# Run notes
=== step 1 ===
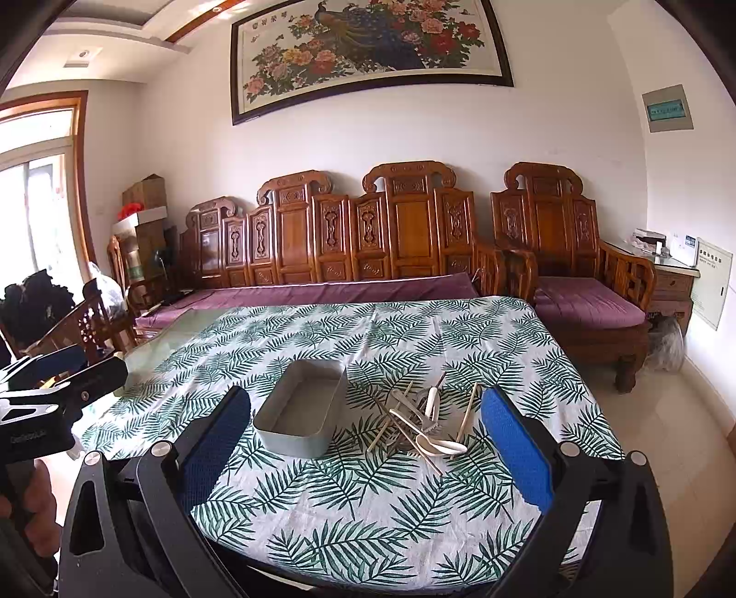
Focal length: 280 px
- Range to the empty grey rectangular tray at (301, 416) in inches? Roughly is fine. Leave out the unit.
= 19
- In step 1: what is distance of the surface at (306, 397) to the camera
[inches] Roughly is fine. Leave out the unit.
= 21
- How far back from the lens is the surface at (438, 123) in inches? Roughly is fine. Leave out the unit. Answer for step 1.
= 51
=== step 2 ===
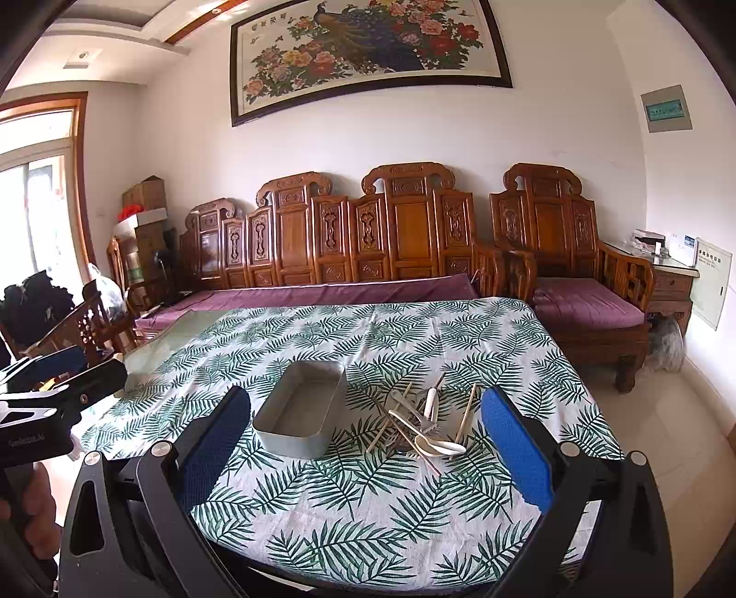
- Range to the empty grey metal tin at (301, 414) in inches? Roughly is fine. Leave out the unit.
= 19
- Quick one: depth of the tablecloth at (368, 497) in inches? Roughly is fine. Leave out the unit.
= 13
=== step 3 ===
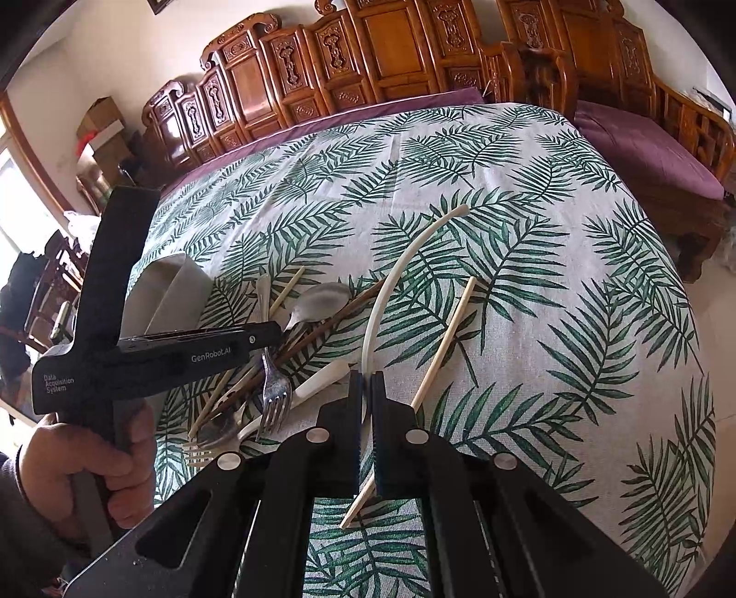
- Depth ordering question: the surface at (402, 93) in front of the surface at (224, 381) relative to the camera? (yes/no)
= No.
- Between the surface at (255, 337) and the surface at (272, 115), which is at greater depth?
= surface at (272, 115)
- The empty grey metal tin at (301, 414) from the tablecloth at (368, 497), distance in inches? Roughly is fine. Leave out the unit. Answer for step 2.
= 9
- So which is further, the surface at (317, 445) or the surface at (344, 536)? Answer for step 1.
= surface at (317, 445)
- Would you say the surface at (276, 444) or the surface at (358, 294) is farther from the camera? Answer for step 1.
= surface at (358, 294)
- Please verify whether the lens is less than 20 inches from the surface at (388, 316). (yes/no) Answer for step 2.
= No.
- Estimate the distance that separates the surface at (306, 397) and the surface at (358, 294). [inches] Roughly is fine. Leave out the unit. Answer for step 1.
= 34
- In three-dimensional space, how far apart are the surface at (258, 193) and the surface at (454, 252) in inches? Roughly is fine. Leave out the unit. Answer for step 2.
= 50
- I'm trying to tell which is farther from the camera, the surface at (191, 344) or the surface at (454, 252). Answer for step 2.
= surface at (454, 252)
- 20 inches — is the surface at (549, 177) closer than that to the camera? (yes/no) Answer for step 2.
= No.
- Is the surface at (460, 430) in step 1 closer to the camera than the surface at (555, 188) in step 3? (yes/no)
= No.
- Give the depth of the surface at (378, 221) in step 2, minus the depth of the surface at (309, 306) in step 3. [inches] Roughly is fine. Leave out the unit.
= 51
